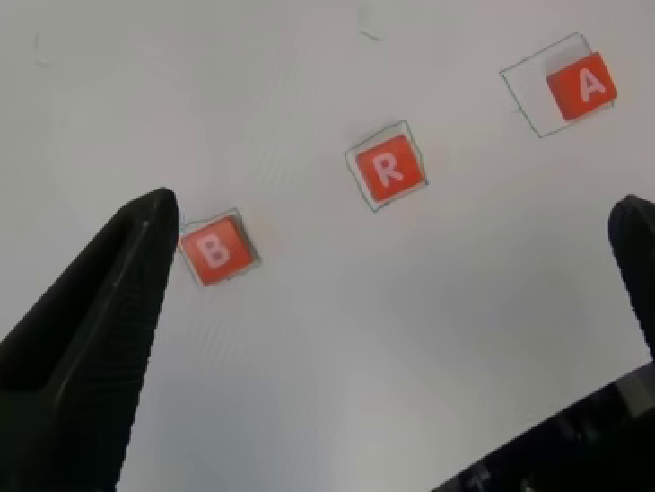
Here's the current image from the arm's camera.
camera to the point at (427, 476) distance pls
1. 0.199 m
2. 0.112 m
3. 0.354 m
3.

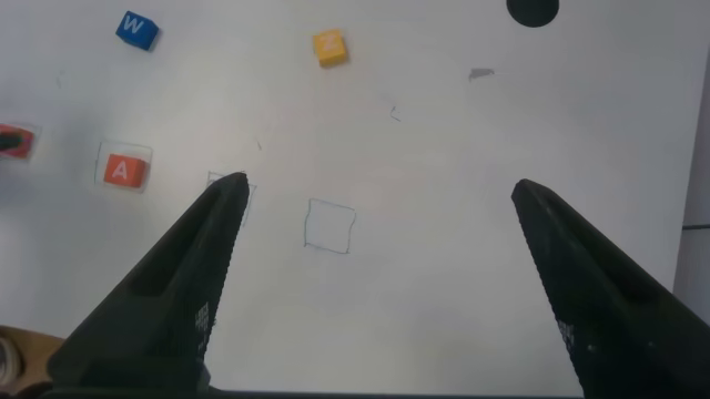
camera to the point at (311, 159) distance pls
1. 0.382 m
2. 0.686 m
1.

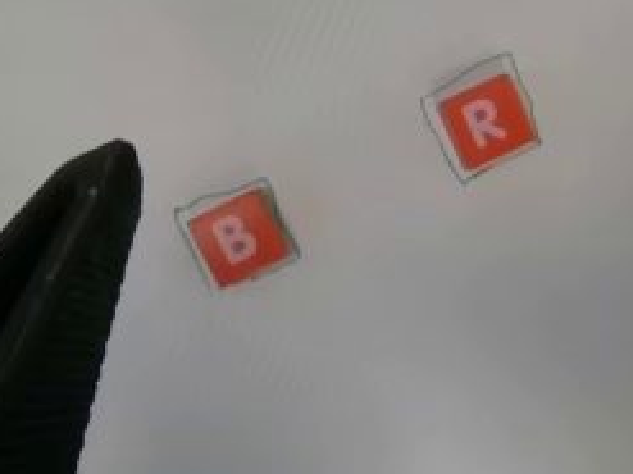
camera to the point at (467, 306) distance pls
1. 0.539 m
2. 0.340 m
2.

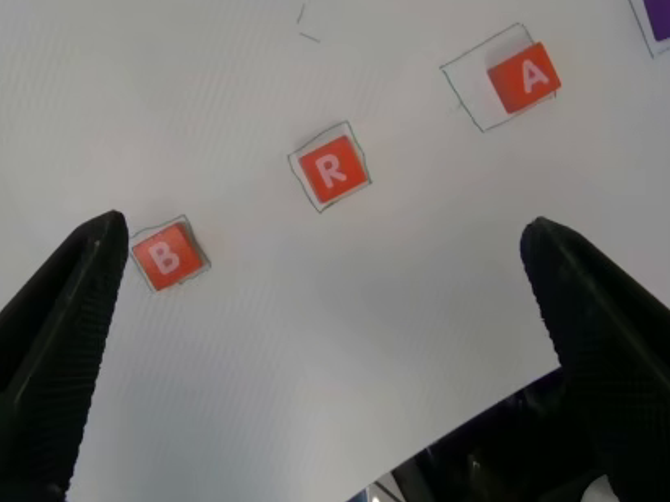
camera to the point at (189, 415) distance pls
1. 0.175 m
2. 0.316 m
2.

